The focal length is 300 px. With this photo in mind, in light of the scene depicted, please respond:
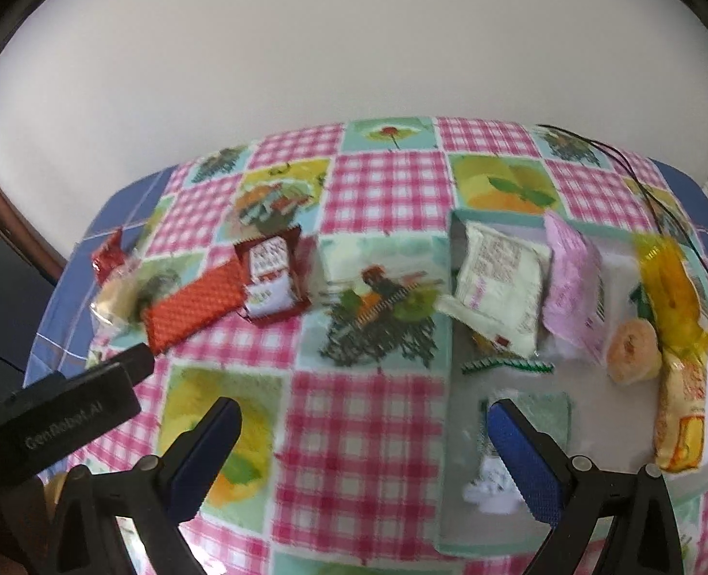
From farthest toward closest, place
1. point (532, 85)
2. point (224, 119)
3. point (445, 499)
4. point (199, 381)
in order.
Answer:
point (224, 119), point (532, 85), point (199, 381), point (445, 499)

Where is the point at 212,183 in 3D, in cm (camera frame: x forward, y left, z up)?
(36.0, 19.5, 14.7)

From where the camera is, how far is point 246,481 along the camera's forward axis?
6.32 inches

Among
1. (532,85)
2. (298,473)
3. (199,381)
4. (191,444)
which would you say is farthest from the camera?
(532,85)

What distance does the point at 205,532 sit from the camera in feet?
0.453

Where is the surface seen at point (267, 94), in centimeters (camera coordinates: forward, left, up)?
(36.0, 12.8, 28.9)

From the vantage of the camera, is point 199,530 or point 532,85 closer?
point 199,530

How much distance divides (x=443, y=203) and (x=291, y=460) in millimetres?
243

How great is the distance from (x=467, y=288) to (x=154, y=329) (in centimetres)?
26.5

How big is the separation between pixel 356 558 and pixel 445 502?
0.215 feet

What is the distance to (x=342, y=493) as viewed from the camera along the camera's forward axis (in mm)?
150

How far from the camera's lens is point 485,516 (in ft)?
0.404

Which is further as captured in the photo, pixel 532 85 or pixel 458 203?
pixel 532 85

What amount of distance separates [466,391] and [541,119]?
40.3 cm

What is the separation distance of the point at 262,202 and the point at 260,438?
236 millimetres

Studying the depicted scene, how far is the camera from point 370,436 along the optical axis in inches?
6.61

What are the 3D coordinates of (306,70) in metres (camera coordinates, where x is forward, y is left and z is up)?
(0.329, 0.067, 0.303)

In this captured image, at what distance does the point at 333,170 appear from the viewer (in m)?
0.311

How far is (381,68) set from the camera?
0.316 metres

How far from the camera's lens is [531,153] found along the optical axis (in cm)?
28.3

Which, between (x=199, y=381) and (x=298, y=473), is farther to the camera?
(x=199, y=381)

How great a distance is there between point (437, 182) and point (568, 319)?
0.182 meters

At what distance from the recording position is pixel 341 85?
0.343 metres
